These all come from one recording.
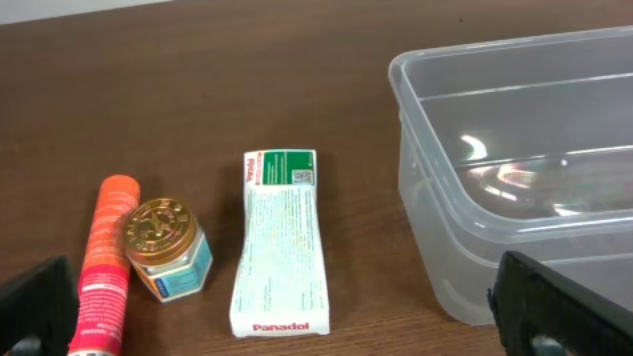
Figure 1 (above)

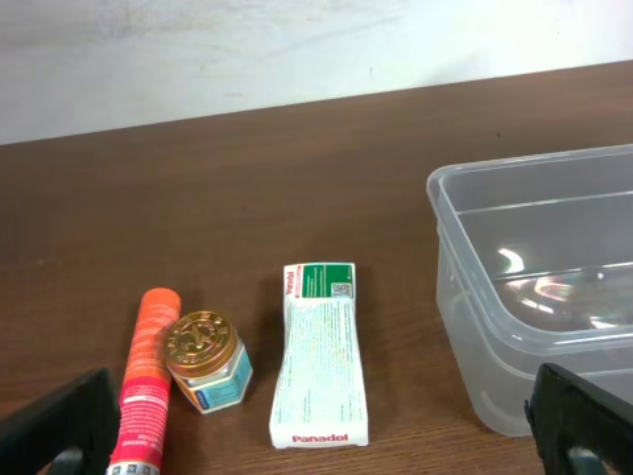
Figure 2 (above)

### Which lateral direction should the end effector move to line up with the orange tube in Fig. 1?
left

